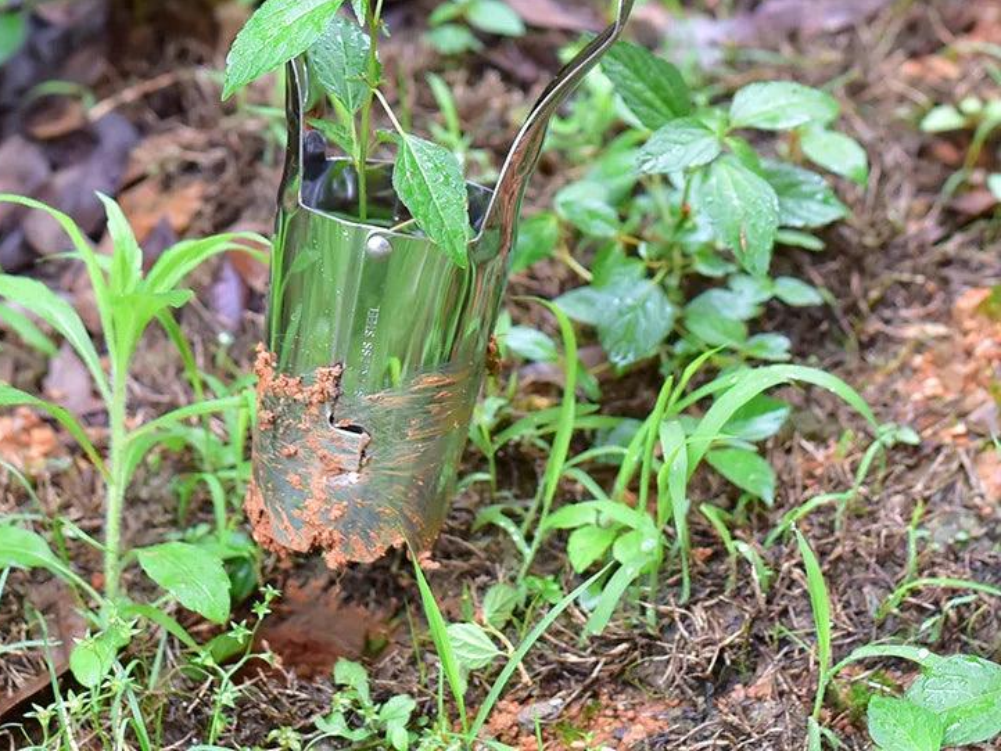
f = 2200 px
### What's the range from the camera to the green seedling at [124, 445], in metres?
~0.678 metres

